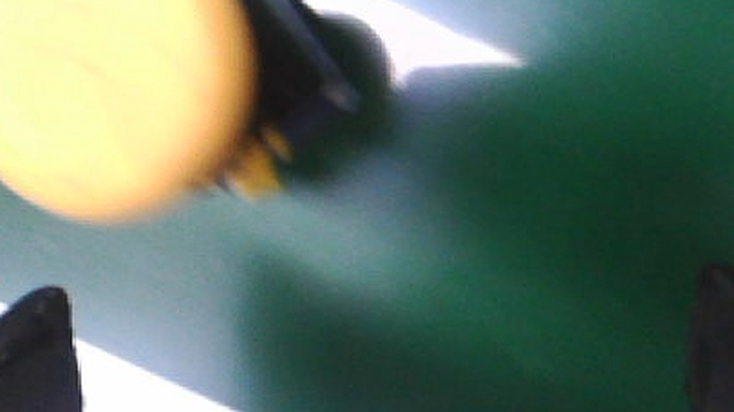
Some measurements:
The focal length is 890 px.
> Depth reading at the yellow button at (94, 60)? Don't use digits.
one hundred eight millimetres
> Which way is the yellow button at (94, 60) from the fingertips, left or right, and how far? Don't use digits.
left by thirty-seven millimetres
